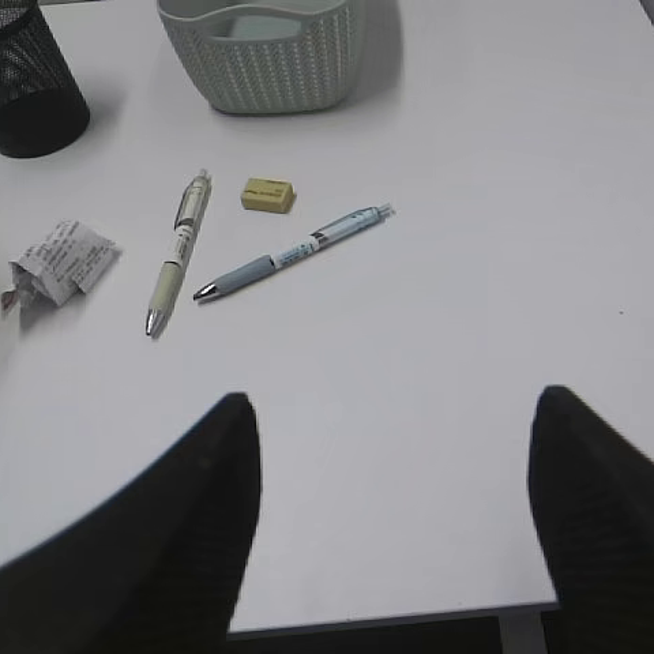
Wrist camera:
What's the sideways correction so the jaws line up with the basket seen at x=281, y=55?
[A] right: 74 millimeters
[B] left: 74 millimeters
B
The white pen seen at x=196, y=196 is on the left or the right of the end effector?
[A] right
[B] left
B
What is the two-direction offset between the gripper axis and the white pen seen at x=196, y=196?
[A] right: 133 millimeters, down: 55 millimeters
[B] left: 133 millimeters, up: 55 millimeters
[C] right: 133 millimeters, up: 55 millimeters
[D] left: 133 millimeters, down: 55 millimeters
D
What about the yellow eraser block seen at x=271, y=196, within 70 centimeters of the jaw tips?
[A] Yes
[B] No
A
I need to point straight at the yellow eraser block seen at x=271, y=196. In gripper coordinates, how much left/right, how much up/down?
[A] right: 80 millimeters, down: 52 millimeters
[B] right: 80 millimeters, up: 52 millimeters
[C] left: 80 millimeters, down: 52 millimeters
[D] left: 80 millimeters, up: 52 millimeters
C
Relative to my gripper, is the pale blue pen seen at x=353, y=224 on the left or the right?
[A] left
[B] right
A
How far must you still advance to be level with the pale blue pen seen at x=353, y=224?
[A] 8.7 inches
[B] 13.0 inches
B
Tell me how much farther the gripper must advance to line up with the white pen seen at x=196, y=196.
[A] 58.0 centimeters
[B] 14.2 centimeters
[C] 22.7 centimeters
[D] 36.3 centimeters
D
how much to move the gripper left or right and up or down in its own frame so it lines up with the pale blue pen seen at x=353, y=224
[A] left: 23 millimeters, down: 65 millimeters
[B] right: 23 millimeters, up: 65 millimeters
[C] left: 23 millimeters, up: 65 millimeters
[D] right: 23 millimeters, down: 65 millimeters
A
